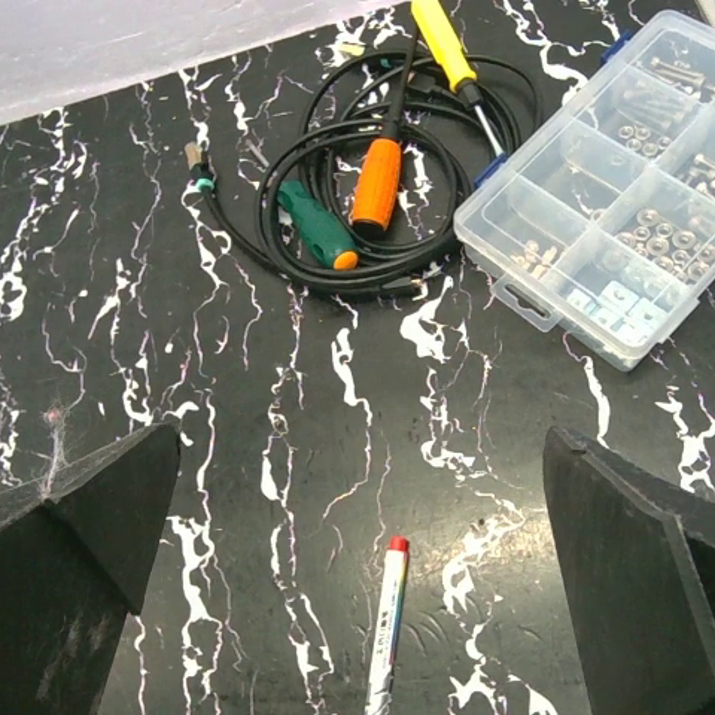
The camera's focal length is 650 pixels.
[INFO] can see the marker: Y.
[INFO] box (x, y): (659, 179)
